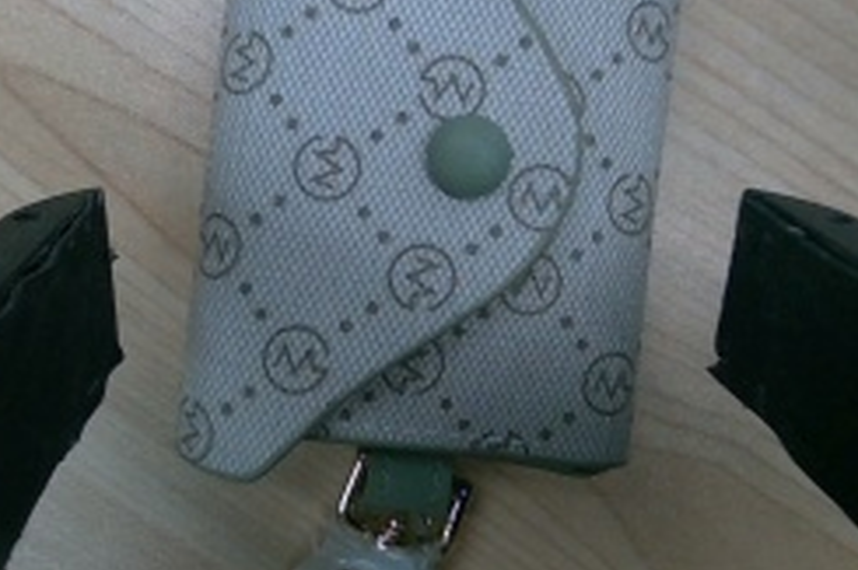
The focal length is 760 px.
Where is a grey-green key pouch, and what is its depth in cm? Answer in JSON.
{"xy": [436, 22], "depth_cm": 9.7}
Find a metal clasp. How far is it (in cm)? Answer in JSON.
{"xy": [351, 491], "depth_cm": 11.5}
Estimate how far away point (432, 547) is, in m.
0.113
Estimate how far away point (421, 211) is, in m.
0.096
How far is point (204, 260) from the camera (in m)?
0.099
